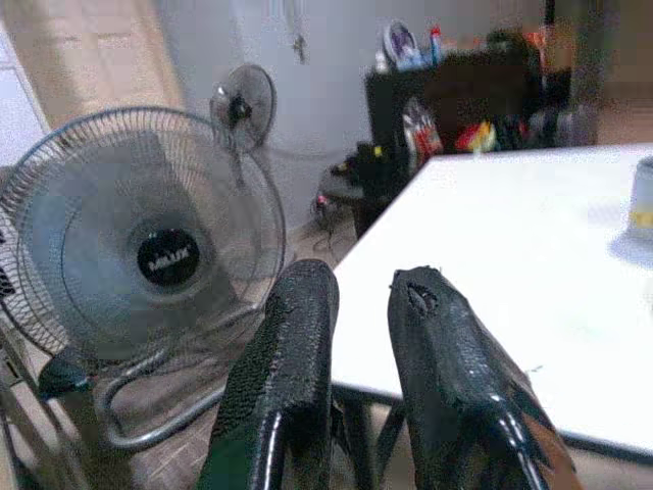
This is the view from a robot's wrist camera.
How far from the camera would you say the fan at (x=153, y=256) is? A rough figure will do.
61 centimeters, roughly.
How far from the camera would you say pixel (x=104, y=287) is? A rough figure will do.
Roughly 60 centimeters from the viewpoint.
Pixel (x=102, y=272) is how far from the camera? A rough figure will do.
It's roughly 60 centimeters from the lens.
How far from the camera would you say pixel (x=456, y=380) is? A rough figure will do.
Roughly 6 centimeters from the viewpoint.
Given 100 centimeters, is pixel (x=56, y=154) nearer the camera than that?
yes
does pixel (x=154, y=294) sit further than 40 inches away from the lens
no
